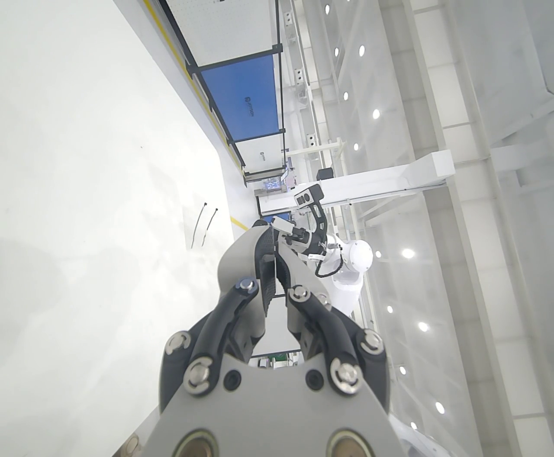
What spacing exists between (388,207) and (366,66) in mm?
2638

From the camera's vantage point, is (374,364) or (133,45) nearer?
(374,364)

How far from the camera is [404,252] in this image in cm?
352.6

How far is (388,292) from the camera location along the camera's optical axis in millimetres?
4057

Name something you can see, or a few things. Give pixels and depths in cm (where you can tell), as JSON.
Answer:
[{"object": "table", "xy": [87, 130], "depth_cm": 20.8}, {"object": "zip ties", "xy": [205, 204]}]

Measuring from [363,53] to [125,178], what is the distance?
5053 mm

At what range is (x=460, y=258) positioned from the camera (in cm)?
270.0

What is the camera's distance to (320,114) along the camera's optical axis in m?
4.416

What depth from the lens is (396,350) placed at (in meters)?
4.017

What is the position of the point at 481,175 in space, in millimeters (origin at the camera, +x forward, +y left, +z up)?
(2554, -2796, 731)

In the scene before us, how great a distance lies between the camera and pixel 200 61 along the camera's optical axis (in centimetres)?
126.5

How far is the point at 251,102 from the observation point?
5.316 feet

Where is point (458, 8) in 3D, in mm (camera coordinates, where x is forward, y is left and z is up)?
(2483, -2418, 2859)

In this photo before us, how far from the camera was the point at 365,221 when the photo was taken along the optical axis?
4.443 m

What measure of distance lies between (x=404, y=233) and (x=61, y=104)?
165.99 inches

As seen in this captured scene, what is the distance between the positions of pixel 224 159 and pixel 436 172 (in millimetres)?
2708

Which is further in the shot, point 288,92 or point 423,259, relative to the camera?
point 288,92

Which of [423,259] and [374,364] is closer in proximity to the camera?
[374,364]
